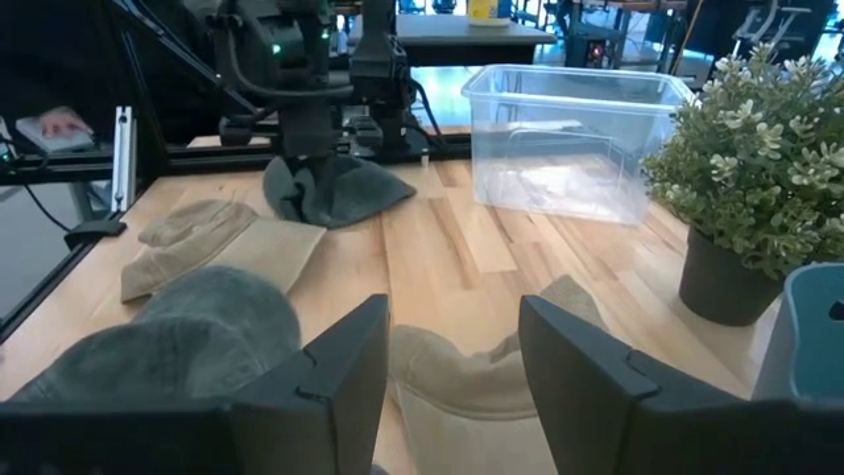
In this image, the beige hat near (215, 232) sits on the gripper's left.
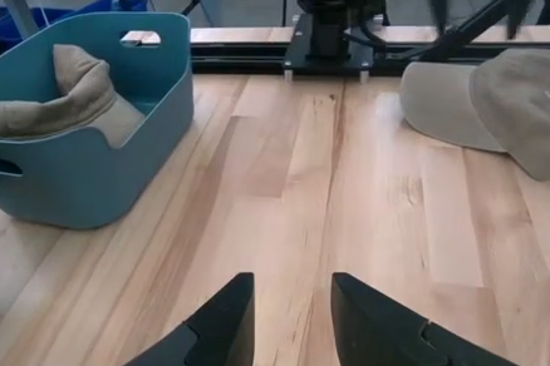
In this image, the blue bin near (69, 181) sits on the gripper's left.
